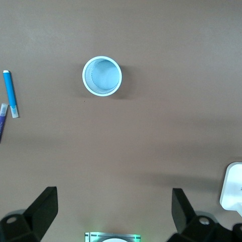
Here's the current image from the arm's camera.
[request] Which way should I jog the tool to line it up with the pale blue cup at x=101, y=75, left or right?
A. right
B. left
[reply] B. left
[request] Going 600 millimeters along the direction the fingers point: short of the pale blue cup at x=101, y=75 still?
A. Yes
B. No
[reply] B. No
